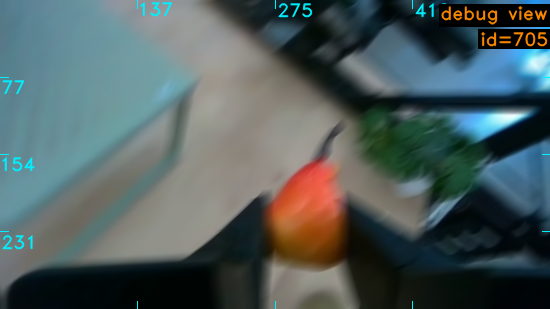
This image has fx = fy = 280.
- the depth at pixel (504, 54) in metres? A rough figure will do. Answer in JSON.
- {"answer_m": 3.66}
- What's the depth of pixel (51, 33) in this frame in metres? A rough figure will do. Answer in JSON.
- {"answer_m": 0.21}
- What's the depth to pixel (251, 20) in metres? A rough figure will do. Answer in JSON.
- {"answer_m": 0.53}
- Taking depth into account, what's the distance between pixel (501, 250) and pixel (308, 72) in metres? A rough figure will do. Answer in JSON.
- {"answer_m": 0.55}
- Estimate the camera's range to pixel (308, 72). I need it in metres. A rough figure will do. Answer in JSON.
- {"answer_m": 0.54}
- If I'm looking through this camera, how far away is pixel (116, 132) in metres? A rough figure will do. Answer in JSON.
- {"answer_m": 0.19}
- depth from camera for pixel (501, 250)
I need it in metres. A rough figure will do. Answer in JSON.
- {"answer_m": 0.58}
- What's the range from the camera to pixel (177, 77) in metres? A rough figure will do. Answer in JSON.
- {"answer_m": 0.24}
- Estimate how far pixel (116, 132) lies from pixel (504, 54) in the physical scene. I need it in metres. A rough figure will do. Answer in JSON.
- {"answer_m": 4.86}
